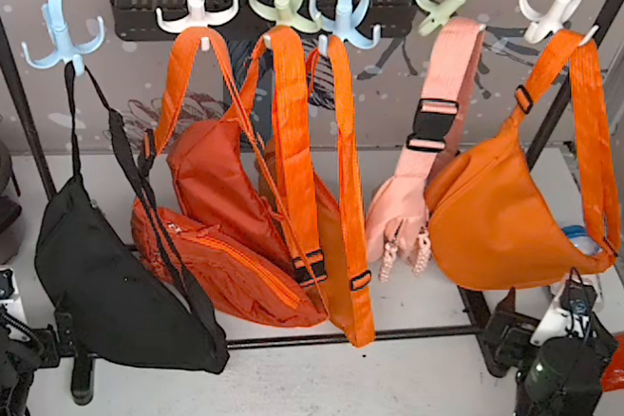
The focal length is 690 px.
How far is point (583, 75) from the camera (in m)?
0.737
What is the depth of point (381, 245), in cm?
85.4
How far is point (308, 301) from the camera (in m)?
0.896
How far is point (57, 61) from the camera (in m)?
0.687
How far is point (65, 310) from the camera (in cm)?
85.3
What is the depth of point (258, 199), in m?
0.860
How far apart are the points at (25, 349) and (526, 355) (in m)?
0.593
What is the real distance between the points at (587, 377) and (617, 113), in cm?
66.5
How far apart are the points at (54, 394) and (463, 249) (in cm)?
58.8
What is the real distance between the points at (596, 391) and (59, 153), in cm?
92.3
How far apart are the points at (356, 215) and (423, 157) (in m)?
0.100
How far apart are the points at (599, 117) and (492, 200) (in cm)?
15.4
